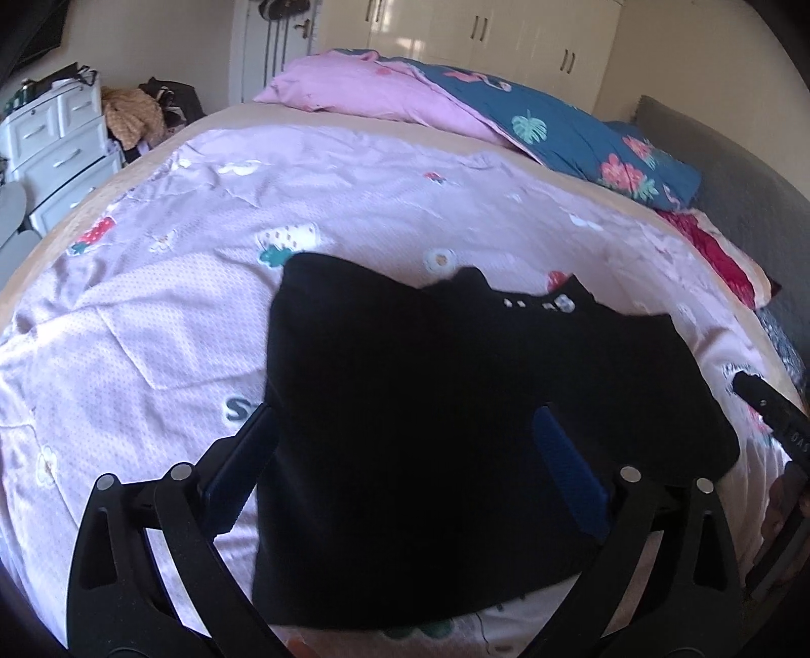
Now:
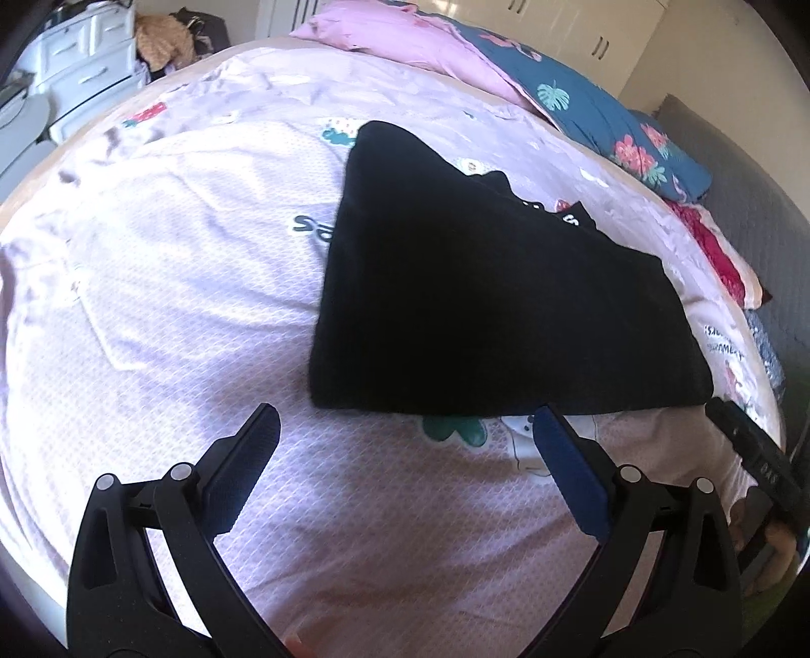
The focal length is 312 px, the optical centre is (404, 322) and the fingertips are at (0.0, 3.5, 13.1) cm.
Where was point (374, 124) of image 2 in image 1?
[299, 259]
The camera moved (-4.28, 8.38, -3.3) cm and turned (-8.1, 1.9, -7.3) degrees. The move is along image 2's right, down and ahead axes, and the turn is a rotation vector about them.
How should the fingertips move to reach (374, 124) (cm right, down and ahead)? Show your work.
Same point in image 1: (299, 259)
Lens distortion: noticeable, but triangulation still works here
With the camera's turn undone = (299, 259) rotated by (8.1, -1.9, 7.3) degrees = (295, 196)
Disparity in x = 295 − 374 = -79 px
Pixels from centre = 295 − 404 = -109 px
Depth = (focal length × move right − pixels from centre × move ahead) ÷ disparity = (312 × (-4.28) − (-109) × (-3.3)) ÷ (-79) = (-1335.36 − 359.7) ÷ (-79) = -1695.06 ÷ (-79) = 21.5 cm
Right of the camera ≈ -2.4 cm
Down from the camera ≈ -16.0 cm
From the fingertips = (right, down, depth) − fingertips = (-2.4, -16.0, 21.5) − (0.0, 3.5, 13.1) = (-2.4, -19.5, 8.4) cm
If I closed now, would that point be between the fingertips? no
